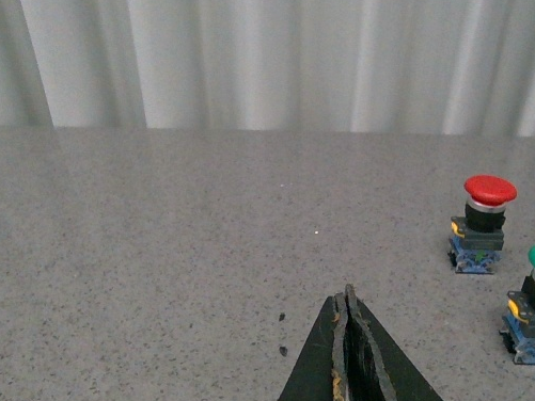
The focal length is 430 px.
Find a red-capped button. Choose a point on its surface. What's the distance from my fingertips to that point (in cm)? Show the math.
Where the fingertips would meet: pixel (333, 303), depth: about 10.2 cm
Red-capped button: pixel (490, 191), depth: about 32.0 cm
Forward = object depth - fingertip depth = 32.0 - 10.2 = 21.8 cm
Right of the fingertips: about 13.8 cm
Down from the fingertips: about -3.9 cm
Distance = sqrt(forward^2 + right^2 + down^2) = sqrt(21.8^2 + 13.8^2 + (-3.9)^2) = 26.1 cm
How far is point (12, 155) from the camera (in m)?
0.584
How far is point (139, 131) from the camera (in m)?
0.679
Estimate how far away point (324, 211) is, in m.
0.446
